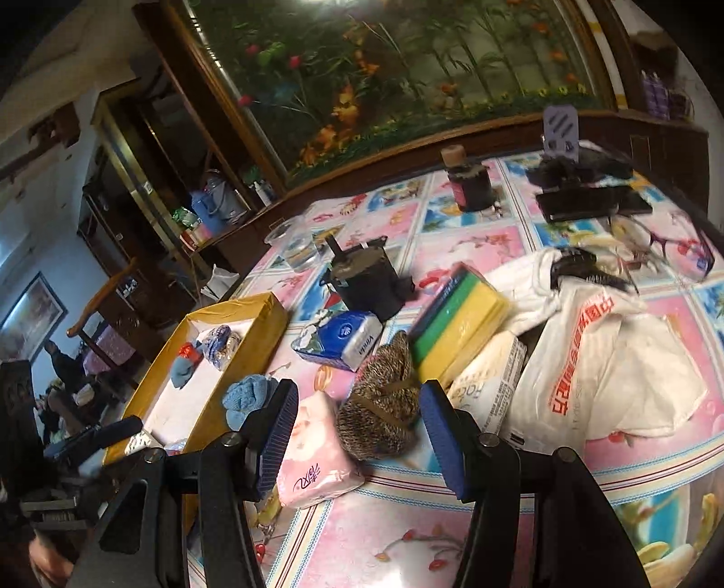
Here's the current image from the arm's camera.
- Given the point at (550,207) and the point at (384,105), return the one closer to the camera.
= point at (550,207)
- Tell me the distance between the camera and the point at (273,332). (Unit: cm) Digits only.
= 31.9
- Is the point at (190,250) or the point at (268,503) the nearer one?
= point at (268,503)
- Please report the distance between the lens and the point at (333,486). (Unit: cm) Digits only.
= 14.2
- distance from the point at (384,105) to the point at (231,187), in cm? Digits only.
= 108.5
